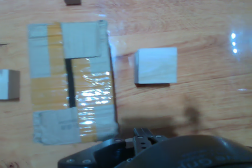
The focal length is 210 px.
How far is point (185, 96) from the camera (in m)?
0.396
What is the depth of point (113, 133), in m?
0.282
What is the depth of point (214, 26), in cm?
39.5
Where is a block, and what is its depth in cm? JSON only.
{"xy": [155, 66], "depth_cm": 33.7}
